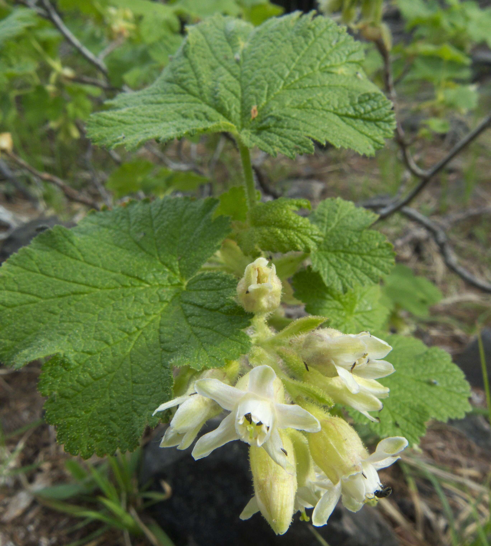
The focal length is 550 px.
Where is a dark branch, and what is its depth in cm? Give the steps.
Location: (55, 182)
Endpoints: (7, 154), (98, 208)
Size in the image = √((98 - 7)² + (208 - 154)²) = 106 px
Actual size ≈ 3.4 cm
Depth = focal length · actual size / size in the image = 550 · 3.4 / 106 = 17.6 cm
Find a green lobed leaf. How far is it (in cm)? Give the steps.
Location: (256, 88)
Endpoints: (93, 117), (372, 84)
Size in the image = √((372 - 93)² + (117 - 84)²) = 281 px
Actual size ≈ 4.9 cm
Depth = focal length · actual size / size in the image = 550 · 4.9 / 281 = 9.6 cm
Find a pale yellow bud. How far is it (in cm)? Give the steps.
Location: (274, 486)
Endpoints: (280, 432), (280, 533)
Size in the image = 533 - 432 = 101 px
Actual size ≈ 1.4 cm
Depth = focal length · actual size / size in the image = 550 · 1.4 / 101 = 7.6 cm
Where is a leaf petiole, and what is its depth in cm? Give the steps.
Location: (247, 174)
Endpoints: (239, 140), (252, 207)
Size in the image = √((252 - 239)² + (207 - 140)²) = 68 px
Actual size ≈ 1.2 cm
Depth = focal length · actual size / size in the image = 550 · 1.2 / 68 = 9.7 cm
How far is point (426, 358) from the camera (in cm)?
10.8
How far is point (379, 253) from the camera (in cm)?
9.7
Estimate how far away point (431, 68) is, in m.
0.241
